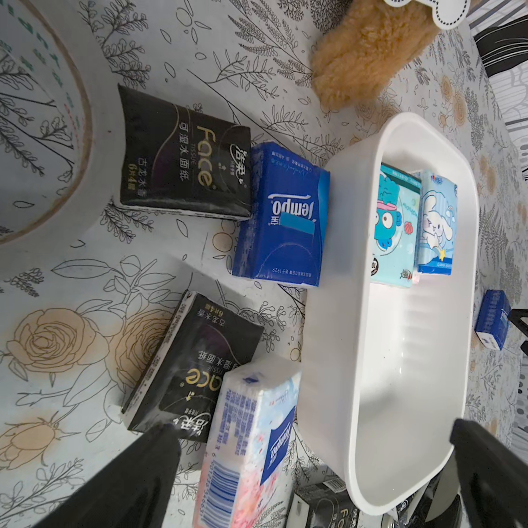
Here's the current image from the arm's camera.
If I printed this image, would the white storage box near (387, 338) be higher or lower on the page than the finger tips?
higher
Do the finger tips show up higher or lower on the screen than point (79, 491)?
higher
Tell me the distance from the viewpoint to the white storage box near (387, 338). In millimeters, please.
298
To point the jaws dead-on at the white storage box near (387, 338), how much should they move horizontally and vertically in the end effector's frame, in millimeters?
right 79 / down 107
